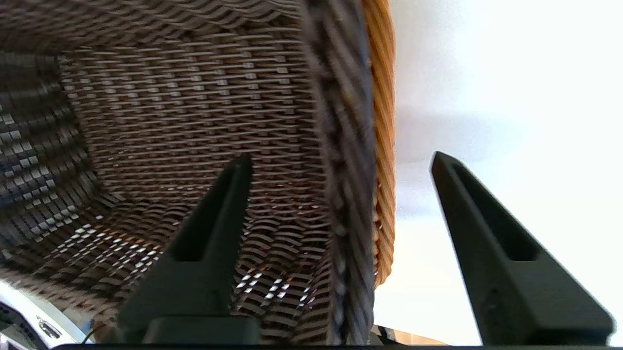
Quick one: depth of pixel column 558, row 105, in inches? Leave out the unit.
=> 8.4
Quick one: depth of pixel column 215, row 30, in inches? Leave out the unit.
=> 8.8
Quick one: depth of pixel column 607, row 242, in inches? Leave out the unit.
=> 9.5
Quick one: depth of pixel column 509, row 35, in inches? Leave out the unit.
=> 8.1
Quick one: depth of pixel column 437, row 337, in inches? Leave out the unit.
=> 13.7
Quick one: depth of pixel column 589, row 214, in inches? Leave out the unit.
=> 9.4
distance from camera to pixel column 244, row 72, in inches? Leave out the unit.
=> 9.2
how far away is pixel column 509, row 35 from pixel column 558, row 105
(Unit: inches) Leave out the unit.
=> 2.3
